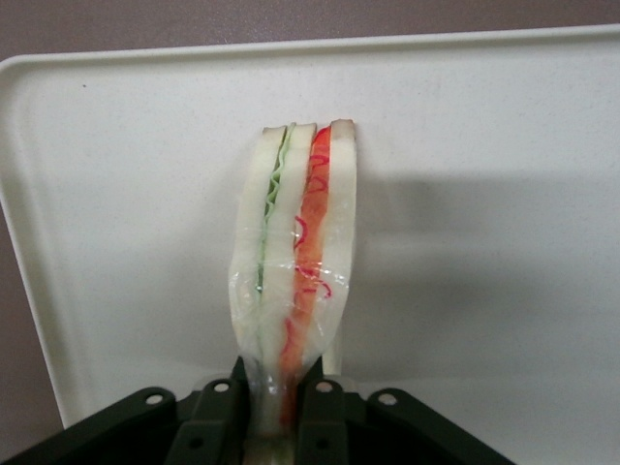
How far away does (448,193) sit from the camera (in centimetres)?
19.8

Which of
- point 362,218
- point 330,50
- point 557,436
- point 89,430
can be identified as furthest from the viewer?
point 557,436

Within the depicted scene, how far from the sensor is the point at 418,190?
199 millimetres

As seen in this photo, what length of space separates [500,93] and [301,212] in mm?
118

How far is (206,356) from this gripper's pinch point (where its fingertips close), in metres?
0.096

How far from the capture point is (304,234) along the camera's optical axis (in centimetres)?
14.5

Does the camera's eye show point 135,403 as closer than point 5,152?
Yes

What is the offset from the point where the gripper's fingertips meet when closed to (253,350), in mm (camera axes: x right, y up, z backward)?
(-8, 14, 35)

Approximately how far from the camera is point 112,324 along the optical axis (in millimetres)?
237

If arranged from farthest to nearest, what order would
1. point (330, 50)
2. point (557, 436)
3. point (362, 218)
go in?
1. point (557, 436)
2. point (362, 218)
3. point (330, 50)

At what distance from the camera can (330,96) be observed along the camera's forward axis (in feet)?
0.618

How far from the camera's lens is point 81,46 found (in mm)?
191

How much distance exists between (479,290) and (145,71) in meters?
0.214

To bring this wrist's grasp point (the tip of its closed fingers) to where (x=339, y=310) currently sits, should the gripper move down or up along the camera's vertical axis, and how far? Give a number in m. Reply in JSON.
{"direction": "up", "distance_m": 0.026}

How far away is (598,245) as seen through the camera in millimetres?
200

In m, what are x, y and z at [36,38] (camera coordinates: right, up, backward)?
(-0.141, 0.102, -0.192)

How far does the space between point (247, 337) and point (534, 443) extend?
0.219 metres

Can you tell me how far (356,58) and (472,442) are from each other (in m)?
0.166

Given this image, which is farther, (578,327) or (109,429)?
(578,327)

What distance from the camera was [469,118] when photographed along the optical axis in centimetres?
18.7

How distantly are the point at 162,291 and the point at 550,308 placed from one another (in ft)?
0.744

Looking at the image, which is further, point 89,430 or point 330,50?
point 330,50

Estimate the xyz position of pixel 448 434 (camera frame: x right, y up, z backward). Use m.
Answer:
(0.034, -0.049, -0.094)

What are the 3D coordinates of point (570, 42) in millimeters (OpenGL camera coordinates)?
(119, 91, -174)

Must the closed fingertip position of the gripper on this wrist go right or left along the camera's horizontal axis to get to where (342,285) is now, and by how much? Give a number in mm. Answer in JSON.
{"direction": "right", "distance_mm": 23}

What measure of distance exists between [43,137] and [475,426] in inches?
12.17

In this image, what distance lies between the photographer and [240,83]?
19.0cm
